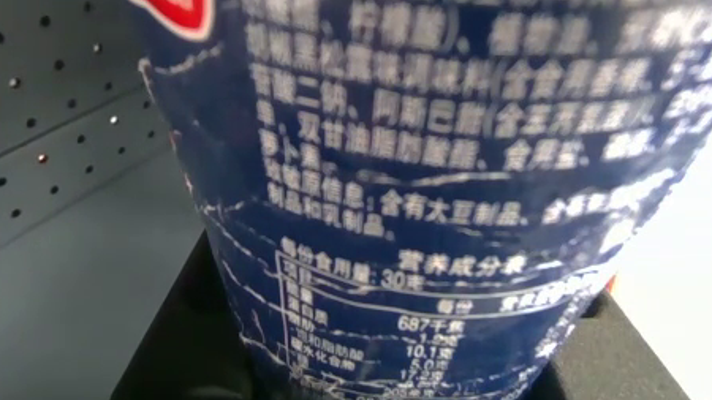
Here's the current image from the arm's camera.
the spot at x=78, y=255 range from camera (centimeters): 26
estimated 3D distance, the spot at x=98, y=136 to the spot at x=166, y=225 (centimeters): 6
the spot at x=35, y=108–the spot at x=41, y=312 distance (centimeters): 10
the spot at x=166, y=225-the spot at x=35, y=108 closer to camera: spot at x=35, y=108
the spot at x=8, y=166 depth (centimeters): 23
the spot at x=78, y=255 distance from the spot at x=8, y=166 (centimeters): 6
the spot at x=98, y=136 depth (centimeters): 27
